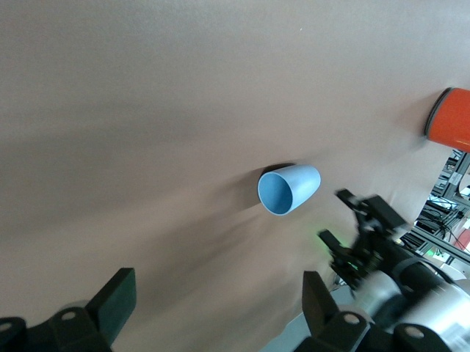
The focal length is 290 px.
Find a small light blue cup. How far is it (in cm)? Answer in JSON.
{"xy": [286, 197], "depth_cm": 51.8}
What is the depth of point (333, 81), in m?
0.52
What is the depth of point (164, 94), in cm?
32.5
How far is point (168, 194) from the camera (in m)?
0.39
